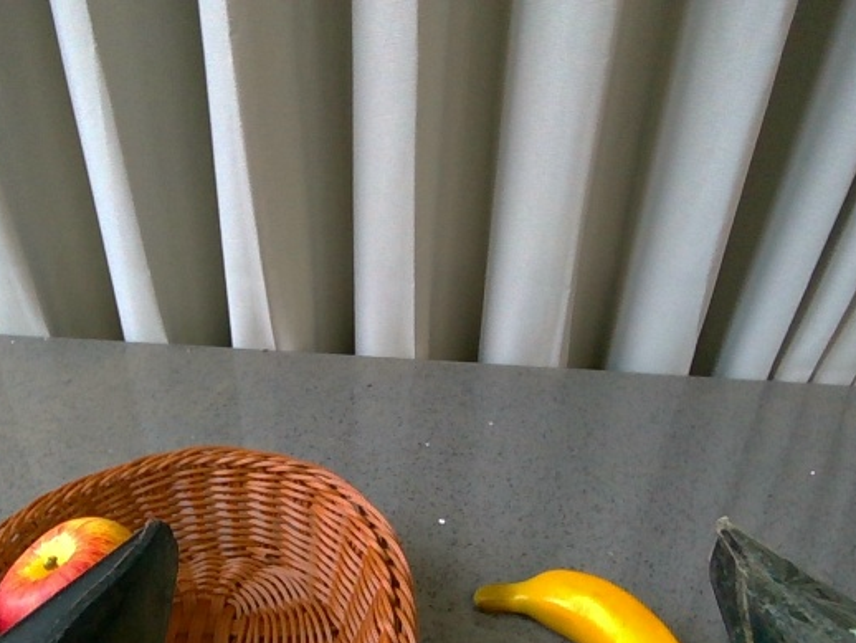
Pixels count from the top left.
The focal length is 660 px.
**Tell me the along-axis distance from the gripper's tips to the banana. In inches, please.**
7.1 inches

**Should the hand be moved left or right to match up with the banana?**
right

